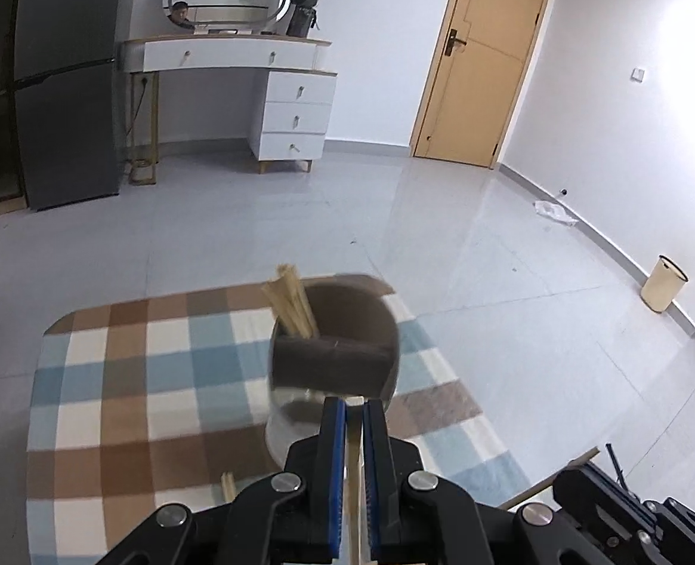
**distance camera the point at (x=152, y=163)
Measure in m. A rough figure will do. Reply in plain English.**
The z-distance from the camera to the point at (x=152, y=163) is 1.6 m.

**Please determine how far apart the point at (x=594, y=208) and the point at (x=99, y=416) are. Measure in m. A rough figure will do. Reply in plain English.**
The 3D distance between the point at (x=594, y=208) and the point at (x=99, y=416) comes to 2.9 m.

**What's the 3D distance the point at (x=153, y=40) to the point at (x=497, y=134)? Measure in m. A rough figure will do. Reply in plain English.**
A straight line from the point at (x=153, y=40) to the point at (x=497, y=134) would be 2.6 m long.

